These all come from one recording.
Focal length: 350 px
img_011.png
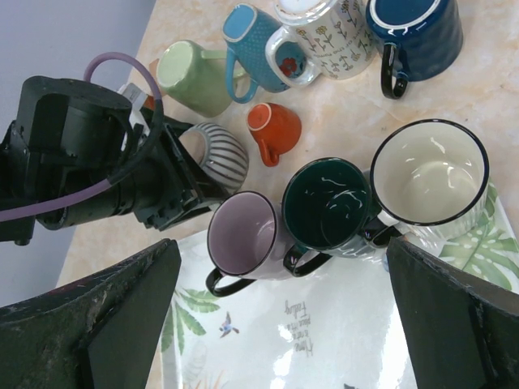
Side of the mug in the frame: right.
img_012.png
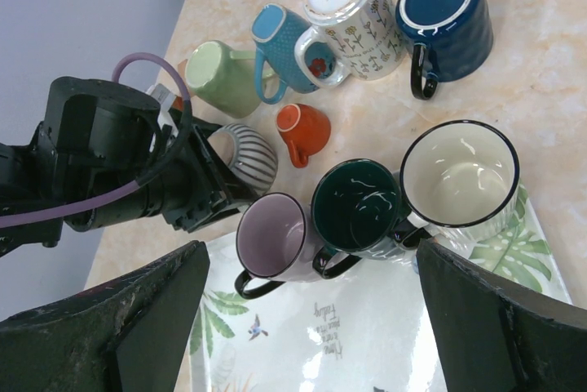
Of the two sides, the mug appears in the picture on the right.
